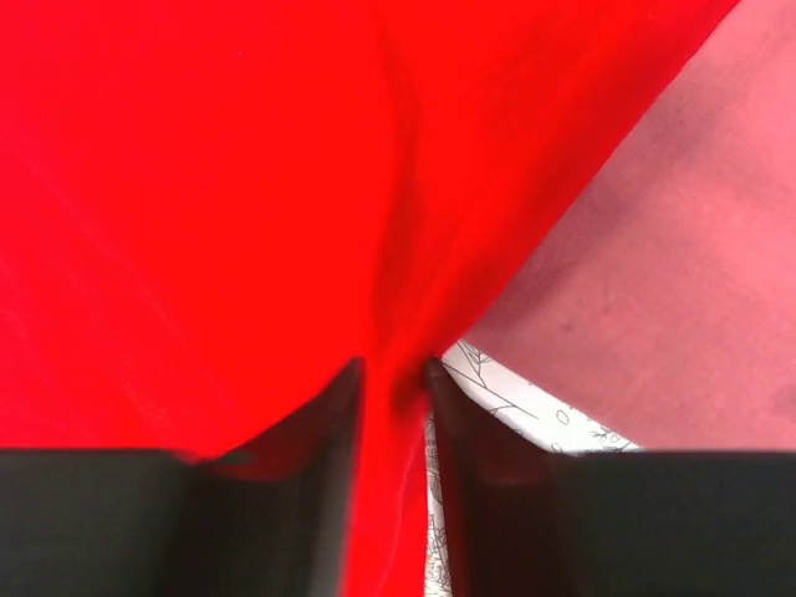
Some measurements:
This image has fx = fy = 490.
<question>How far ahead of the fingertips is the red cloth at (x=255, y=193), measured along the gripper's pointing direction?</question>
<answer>approx. 3.0 in</answer>
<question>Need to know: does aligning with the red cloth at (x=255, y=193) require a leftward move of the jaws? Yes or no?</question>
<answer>yes</answer>
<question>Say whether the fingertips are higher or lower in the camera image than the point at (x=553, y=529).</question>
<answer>higher</answer>
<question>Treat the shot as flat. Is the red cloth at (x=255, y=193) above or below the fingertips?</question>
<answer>above</answer>
